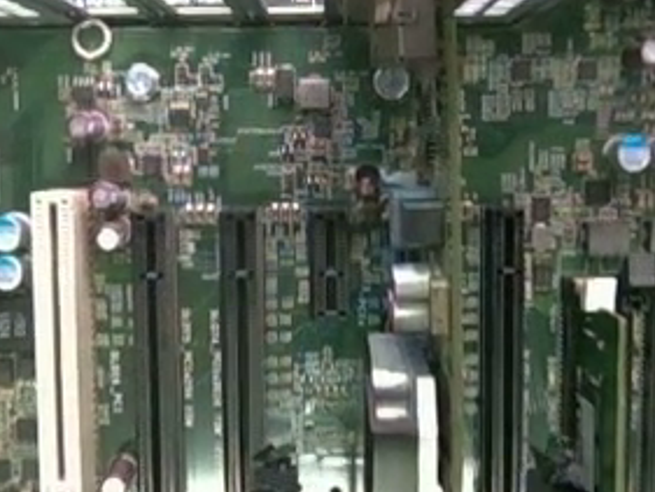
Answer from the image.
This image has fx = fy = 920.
pixel 388,85 depth - 9 inches.
pixel 150,322 camera depth - 9 inches.
distance between pixel 607,276 and pixel 52,318 - 5 inches.
depth of pixel 187,444 - 9 inches.
